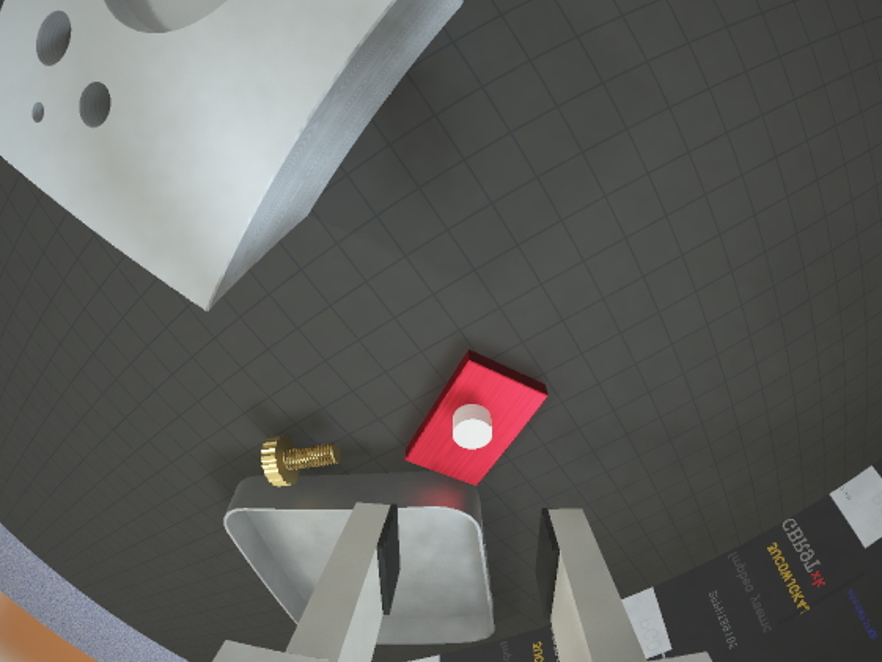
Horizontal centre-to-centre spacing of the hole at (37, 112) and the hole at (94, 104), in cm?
2
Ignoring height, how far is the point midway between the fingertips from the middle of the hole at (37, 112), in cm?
16
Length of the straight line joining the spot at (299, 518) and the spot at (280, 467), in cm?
6
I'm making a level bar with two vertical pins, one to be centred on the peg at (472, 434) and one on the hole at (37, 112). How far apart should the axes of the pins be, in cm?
17
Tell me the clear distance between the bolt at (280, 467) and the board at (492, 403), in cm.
3
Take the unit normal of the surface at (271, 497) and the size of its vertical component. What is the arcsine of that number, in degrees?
0
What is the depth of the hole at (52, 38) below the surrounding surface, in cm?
1
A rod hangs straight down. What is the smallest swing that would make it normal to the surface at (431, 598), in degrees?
0
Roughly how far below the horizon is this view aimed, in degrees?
61
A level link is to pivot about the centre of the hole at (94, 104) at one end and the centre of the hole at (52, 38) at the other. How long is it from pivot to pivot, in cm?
2
